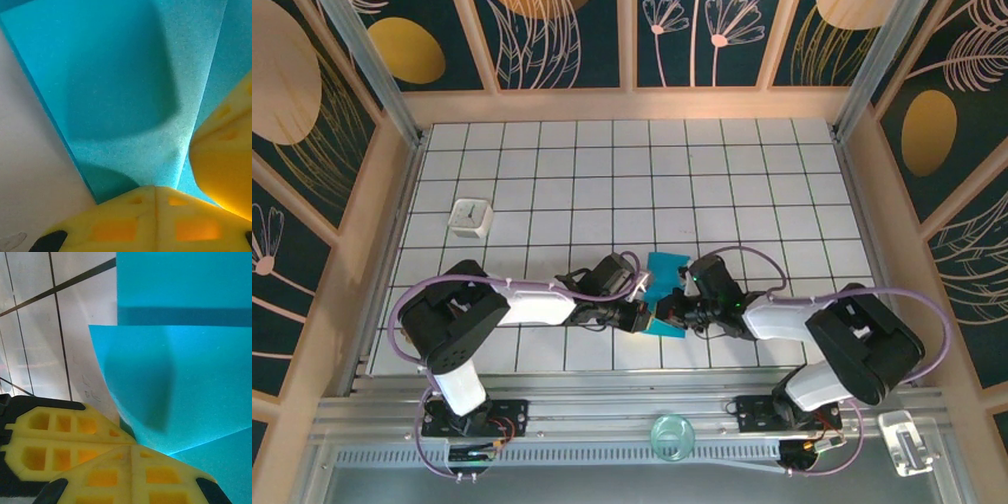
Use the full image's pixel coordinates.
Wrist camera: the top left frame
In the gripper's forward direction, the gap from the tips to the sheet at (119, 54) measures 11 mm.
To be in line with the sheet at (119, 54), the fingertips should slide 9 mm left.
